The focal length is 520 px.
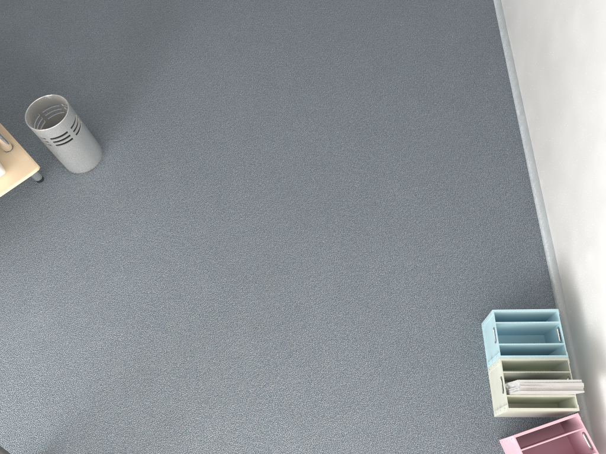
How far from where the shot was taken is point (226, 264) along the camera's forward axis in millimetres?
2414

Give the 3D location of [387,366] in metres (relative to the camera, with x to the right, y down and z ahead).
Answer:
(0.35, 0.57, 2.15)

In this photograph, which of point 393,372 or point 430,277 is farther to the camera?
point 430,277

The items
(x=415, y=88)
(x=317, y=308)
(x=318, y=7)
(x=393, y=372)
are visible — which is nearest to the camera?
(x=393, y=372)

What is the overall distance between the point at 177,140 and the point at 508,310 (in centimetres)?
180

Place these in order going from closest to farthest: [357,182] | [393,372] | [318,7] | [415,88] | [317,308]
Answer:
[393,372] < [317,308] < [357,182] < [415,88] < [318,7]

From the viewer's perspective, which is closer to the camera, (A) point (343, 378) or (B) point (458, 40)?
(A) point (343, 378)

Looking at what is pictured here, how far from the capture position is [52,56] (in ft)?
10.2

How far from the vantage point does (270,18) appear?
3.09 m

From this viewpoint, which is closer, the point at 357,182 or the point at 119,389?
the point at 119,389

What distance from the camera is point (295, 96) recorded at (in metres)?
2.82

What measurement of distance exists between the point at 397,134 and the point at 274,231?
0.80 m

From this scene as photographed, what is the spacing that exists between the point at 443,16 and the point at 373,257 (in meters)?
1.54

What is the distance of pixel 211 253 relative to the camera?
2444 mm

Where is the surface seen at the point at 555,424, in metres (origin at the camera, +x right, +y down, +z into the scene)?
(0.96, 0.75, 1.99)

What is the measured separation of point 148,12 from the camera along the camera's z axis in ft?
10.5

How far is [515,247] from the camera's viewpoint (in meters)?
2.33

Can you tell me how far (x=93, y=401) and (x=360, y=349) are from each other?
1.13 m

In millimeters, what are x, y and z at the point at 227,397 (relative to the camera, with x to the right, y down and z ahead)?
(-309, 699, 2149)

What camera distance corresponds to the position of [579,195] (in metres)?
2.02

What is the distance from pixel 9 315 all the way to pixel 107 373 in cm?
58

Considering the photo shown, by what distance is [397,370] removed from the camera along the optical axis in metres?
2.14

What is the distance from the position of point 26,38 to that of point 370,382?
9.36 feet
